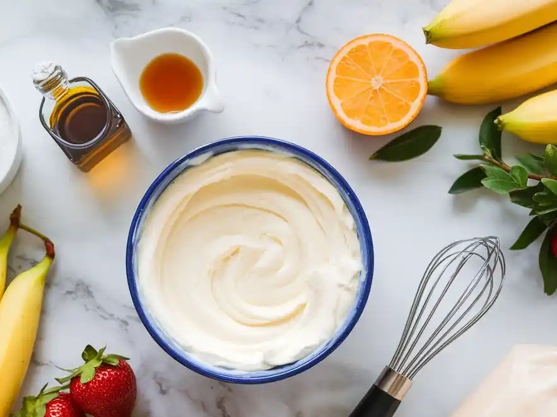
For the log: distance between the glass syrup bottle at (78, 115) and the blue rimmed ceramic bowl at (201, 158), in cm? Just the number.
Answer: 10.4
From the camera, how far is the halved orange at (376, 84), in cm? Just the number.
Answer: 60.3
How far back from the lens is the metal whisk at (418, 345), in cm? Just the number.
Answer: 62.3
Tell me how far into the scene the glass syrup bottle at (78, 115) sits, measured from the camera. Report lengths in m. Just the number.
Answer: 0.606
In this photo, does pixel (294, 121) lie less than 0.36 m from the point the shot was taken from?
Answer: No
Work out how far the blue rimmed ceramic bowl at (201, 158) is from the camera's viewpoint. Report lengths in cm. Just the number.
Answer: 57.1
